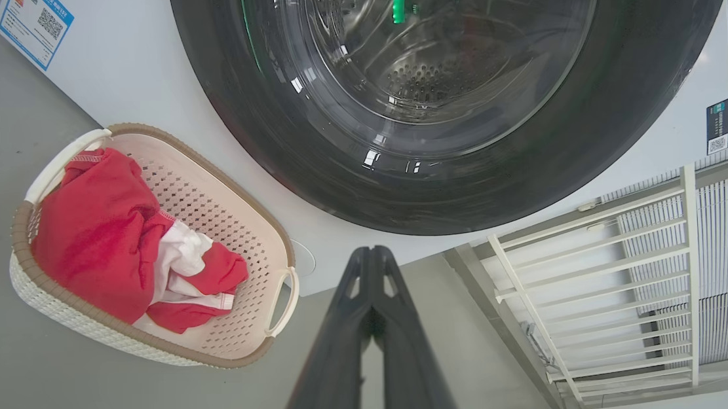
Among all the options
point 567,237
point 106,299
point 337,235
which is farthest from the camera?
point 567,237

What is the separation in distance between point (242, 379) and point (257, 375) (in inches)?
1.07

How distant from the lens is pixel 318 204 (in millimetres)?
419

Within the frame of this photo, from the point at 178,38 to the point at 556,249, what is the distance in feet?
5.29

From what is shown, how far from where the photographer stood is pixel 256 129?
0.40 m

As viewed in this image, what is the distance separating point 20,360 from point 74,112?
304 mm

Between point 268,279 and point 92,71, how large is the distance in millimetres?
347

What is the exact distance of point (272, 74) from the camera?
0.38m

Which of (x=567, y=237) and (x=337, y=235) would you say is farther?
(x=567, y=237)

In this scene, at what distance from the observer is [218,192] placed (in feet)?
1.46

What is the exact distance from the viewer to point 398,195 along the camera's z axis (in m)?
0.41

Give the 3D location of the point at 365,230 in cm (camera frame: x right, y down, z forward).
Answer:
(0.2, 3.8, 45.7)

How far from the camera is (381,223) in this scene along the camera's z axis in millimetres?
413

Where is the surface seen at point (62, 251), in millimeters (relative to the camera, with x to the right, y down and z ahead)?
(-306, 48, 315)

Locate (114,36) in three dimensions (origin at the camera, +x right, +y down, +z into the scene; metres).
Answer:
(-0.277, -0.187, 0.359)

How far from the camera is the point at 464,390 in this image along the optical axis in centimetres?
122.8

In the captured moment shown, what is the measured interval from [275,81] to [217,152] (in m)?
0.13

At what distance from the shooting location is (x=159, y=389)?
389 mm

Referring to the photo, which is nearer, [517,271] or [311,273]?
[311,273]

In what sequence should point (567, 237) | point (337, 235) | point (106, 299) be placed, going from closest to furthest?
point (106, 299) → point (337, 235) → point (567, 237)

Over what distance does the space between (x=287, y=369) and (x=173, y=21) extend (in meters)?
0.54

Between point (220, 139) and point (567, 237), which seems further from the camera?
point (567, 237)

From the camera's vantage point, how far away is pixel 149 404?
37.4cm
